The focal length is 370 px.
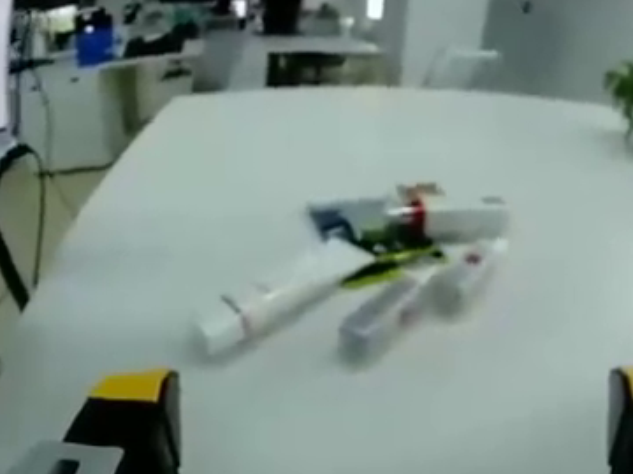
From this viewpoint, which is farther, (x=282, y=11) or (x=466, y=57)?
(x=282, y=11)

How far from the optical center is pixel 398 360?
0.284 m

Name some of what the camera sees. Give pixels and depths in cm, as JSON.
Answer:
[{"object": "skincare tubes", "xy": [292, 295], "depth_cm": 32.5}]

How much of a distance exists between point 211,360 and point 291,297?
0.089m

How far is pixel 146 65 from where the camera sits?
245.3 centimetres

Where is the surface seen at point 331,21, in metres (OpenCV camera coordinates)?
(0.068, -2.231, 3.459)

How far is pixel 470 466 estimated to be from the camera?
20.0cm

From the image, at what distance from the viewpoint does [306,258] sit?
14.64 inches

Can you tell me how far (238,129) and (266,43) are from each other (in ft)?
7.284

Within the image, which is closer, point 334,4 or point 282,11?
point 282,11

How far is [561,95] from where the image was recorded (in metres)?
2.495

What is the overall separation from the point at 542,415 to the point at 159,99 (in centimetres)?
307.7

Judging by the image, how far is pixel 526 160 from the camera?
630 mm

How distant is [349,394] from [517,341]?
155mm

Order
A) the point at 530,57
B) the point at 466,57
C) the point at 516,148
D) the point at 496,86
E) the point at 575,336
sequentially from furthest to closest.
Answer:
the point at 496,86 > the point at 530,57 > the point at 466,57 > the point at 516,148 > the point at 575,336

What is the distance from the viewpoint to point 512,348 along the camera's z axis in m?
0.280

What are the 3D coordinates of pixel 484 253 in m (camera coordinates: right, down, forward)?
(0.167, 0.019, 0.348)

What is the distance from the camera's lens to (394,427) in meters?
0.234
